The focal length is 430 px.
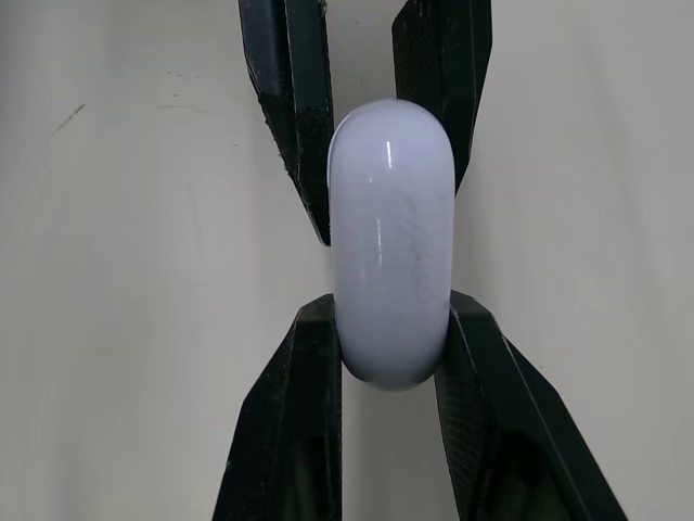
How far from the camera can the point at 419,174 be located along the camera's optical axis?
0.219ft

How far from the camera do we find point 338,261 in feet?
0.24

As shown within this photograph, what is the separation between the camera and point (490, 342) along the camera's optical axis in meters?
0.07

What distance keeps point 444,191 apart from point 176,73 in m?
0.16

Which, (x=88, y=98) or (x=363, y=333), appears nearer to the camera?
(x=363, y=333)

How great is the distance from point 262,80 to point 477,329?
59 mm

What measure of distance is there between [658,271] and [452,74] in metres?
0.16

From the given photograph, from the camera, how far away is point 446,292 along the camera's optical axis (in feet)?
0.24

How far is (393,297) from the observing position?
68 millimetres

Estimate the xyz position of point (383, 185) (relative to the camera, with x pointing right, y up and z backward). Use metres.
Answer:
(0.006, 0.012, -0.066)

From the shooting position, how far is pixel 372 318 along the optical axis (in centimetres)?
7.0

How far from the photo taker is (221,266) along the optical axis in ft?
0.54

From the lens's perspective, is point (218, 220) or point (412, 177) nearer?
point (412, 177)

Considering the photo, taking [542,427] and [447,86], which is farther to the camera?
[447,86]

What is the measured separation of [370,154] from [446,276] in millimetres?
24

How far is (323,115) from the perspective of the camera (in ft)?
0.26

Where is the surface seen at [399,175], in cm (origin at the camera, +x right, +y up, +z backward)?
(0.8, 1.4, -6.6)

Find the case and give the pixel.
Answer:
(390, 245)
